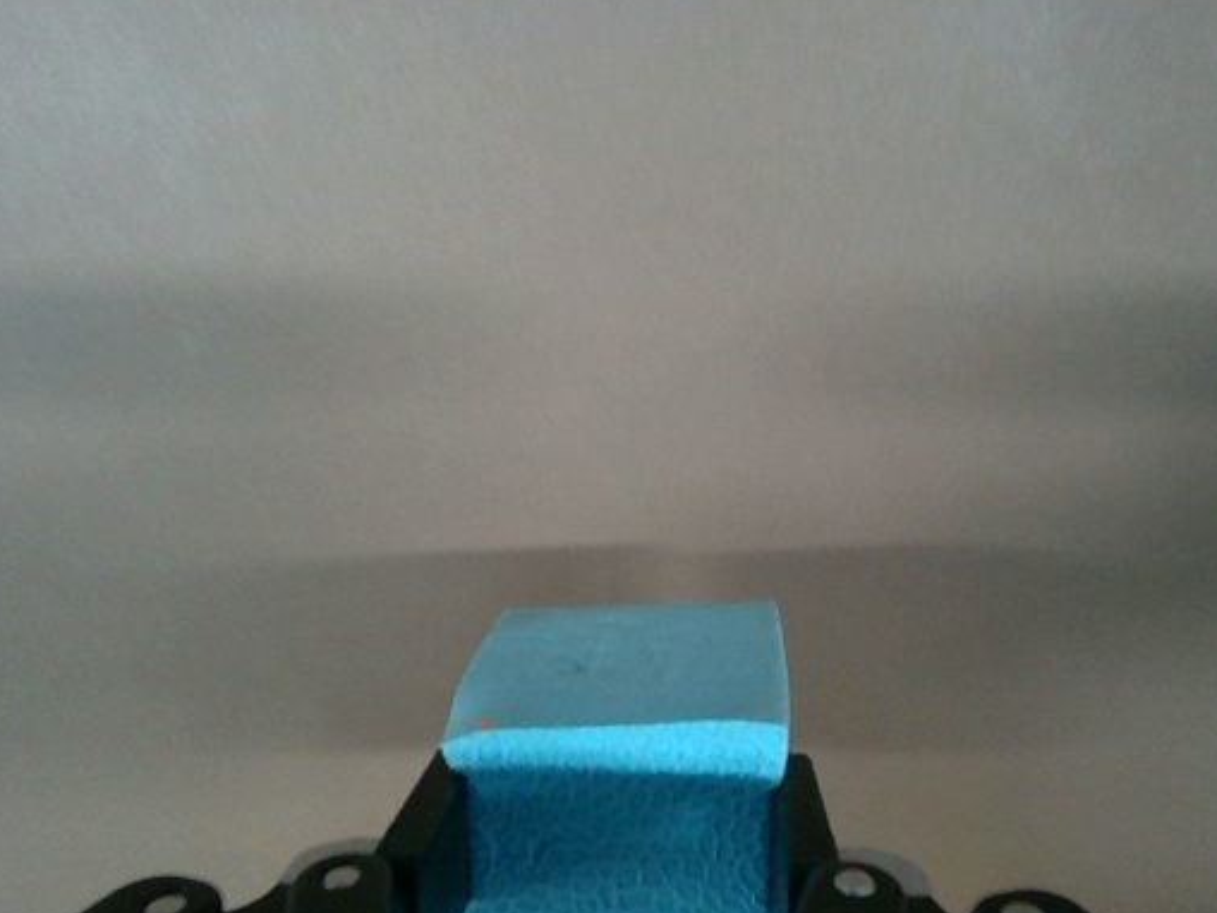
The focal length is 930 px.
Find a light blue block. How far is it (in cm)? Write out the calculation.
Location: (616, 736)
Edges: (473, 823), (767, 823)
Apparent size = 767 − 473 = 294 px
Physical size ≈ 4.6 cm
Depth = focal length × physical size ÷ apparent size = 930 × 4.6 ÷ 294 = 14.6 cm
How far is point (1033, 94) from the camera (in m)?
0.231
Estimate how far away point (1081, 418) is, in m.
0.256
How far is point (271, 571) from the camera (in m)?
0.267
